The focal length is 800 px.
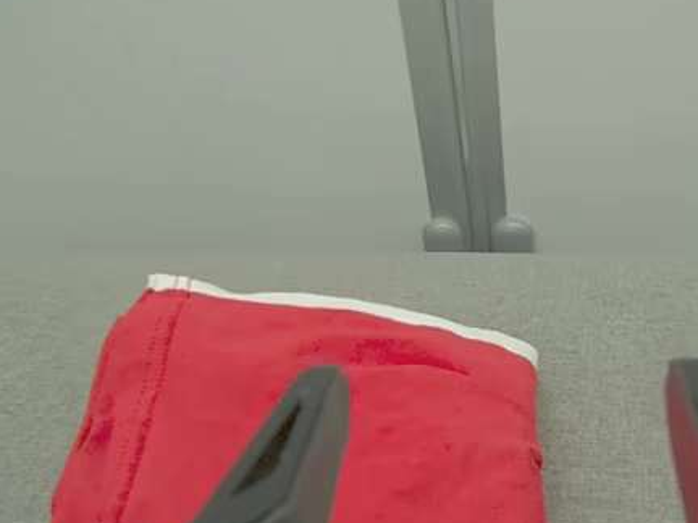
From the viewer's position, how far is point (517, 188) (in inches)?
28.85

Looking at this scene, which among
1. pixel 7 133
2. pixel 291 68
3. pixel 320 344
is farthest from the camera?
pixel 7 133

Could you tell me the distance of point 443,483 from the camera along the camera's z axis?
23.9cm

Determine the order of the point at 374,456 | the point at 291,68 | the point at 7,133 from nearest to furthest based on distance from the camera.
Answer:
the point at 374,456 < the point at 291,68 < the point at 7,133

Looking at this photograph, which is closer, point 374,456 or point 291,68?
point 374,456

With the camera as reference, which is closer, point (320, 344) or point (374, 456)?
point (374, 456)

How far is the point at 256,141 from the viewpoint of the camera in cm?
78.9

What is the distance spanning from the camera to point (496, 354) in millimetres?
294

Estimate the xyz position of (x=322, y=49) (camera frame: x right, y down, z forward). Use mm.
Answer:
(-20, -183, 719)

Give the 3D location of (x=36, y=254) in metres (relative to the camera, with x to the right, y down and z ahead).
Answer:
(-0.341, -0.005, 0.946)

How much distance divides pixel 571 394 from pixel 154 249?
0.650 metres

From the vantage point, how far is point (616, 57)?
2.102 feet

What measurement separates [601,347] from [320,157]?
47.0 cm

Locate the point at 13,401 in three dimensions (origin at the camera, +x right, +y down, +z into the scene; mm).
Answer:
(-153, 66, 391)

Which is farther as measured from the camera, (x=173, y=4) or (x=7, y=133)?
(x=7, y=133)

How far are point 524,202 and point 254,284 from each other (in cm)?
35.9

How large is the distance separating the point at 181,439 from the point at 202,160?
23.12 inches

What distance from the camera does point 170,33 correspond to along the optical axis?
75.6cm

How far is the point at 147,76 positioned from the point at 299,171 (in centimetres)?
16.1

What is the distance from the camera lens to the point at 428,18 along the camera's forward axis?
2.218ft

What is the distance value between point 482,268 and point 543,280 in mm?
37

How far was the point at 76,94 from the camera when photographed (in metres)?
0.822

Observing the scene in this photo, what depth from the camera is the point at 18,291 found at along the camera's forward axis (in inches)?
19.63
